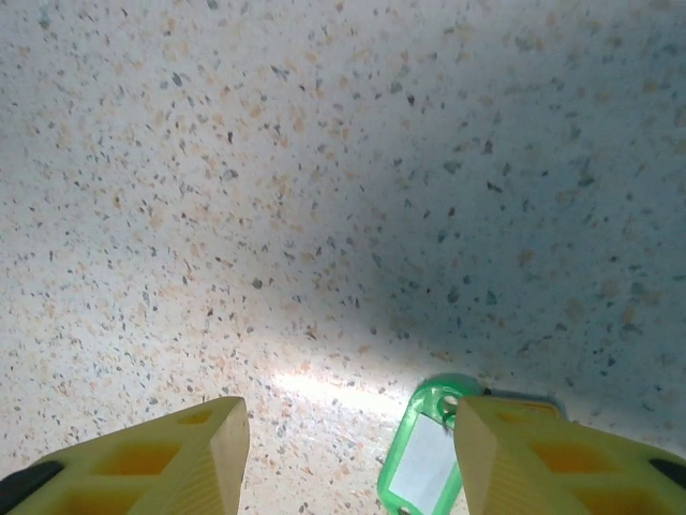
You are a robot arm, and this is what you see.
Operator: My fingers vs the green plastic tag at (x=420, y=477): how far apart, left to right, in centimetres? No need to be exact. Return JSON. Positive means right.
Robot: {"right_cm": 2}
